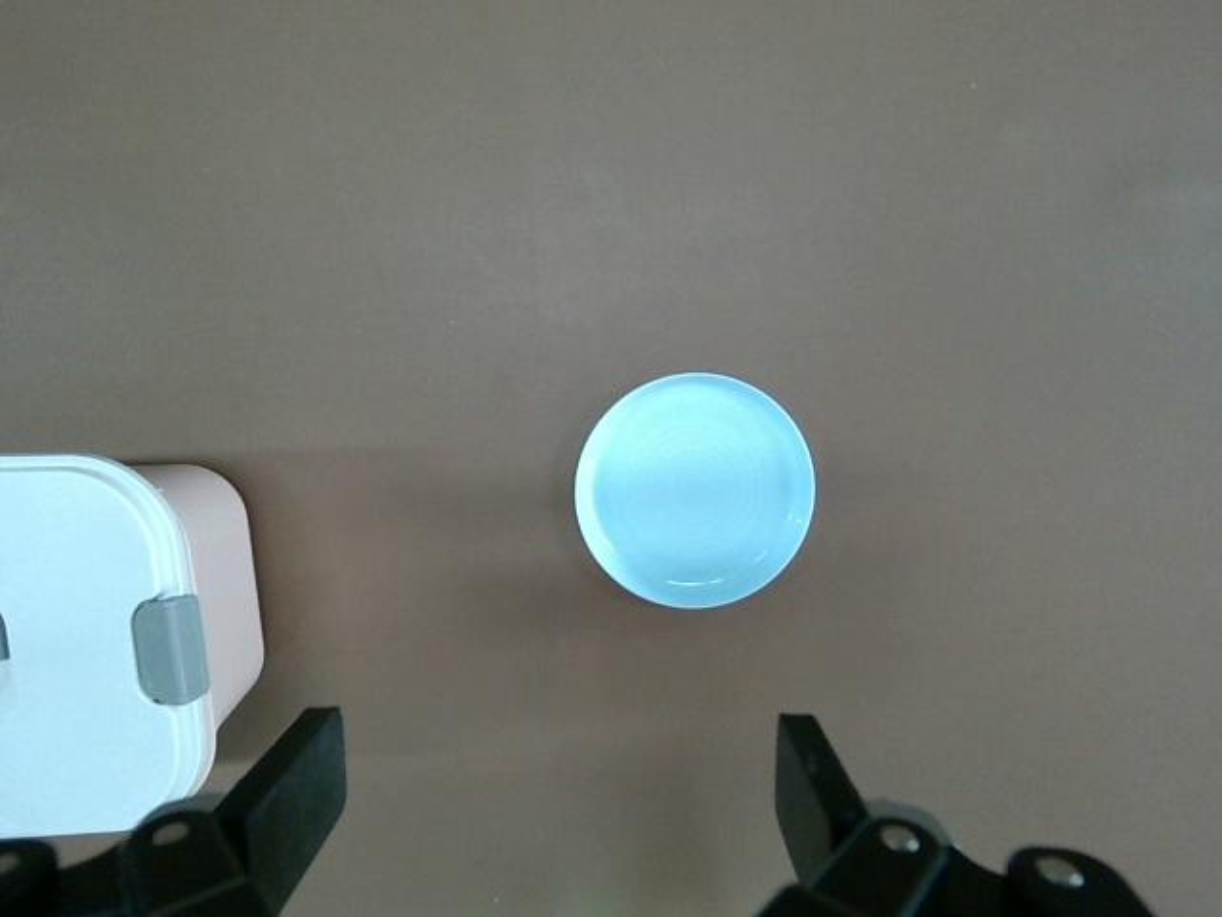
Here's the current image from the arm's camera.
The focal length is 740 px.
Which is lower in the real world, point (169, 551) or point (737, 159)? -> Point (737, 159).
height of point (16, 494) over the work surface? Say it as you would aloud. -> Sixteen centimetres.
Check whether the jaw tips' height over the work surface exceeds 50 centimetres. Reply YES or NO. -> NO.
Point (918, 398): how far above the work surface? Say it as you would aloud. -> Zero centimetres.
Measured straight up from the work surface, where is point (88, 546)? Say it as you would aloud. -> Sixteen centimetres.
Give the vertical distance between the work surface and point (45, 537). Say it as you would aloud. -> Sixteen centimetres.
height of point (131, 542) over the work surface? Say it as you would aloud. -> Sixteen centimetres.
